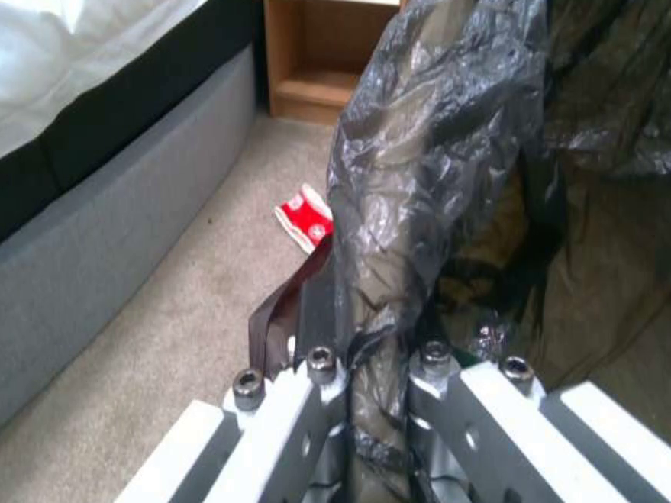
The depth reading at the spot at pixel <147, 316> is 65 cm.
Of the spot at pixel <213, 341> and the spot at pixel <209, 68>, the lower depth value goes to the spot at pixel <213, 341>.
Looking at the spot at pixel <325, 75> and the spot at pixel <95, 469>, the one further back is the spot at pixel <325, 75>.
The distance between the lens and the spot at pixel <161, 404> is 54 cm.
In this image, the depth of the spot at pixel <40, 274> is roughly 50 cm.
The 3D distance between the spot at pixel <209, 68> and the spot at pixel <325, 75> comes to 48 cm.
